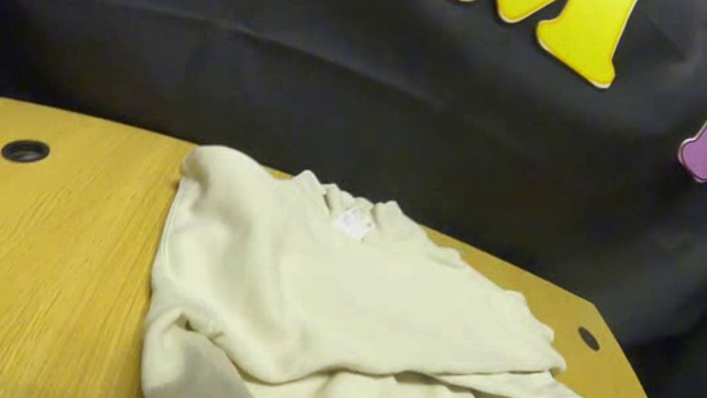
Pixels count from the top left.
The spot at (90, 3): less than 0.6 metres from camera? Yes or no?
yes

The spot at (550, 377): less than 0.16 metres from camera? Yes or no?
no

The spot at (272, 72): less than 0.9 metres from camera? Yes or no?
yes

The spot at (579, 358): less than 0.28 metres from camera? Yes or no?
no

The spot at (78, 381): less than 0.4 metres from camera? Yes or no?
yes

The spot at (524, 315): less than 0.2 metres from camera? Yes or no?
no

